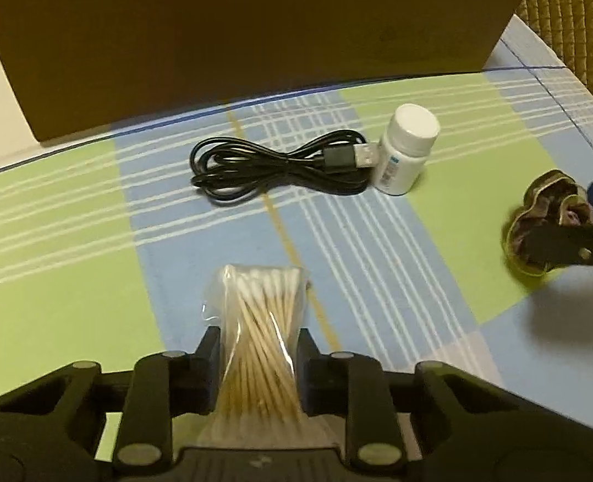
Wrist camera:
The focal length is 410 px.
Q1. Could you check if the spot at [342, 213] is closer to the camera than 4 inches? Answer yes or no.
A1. no

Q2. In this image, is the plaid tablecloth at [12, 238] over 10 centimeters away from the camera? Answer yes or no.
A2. yes

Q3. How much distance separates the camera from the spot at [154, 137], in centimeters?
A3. 22.3 centimeters

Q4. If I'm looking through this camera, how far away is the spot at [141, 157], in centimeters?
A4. 21.5 centimeters

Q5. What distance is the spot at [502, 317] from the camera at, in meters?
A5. 0.206 meters

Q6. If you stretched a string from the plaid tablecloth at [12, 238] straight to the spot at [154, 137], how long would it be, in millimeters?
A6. 100 millimeters

